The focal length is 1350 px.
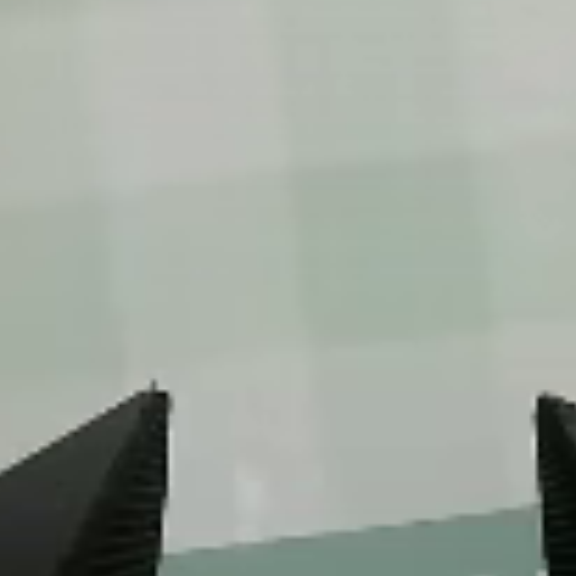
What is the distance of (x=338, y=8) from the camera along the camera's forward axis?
28.1cm

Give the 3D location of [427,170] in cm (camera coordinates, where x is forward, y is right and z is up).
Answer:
(28.3, 3.0, 2.5)

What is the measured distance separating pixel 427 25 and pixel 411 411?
8.2cm

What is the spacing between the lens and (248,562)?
290mm

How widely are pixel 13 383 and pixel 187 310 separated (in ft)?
0.13

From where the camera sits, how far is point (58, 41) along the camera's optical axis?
11.11 inches

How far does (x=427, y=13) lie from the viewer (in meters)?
0.28

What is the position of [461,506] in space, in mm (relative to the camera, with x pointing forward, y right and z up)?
(288, 37, -47)

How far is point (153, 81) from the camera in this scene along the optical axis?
28.3cm

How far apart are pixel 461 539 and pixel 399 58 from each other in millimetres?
103

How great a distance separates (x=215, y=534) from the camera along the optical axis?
0.29 m

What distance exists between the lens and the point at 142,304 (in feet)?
0.94

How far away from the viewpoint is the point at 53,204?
0.28m

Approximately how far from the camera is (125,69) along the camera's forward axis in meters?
0.28

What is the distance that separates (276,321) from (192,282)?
20mm

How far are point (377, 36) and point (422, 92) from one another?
0.050ft

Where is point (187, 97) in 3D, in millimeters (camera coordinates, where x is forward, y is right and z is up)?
(283, -21, 40)

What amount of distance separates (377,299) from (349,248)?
1.2cm
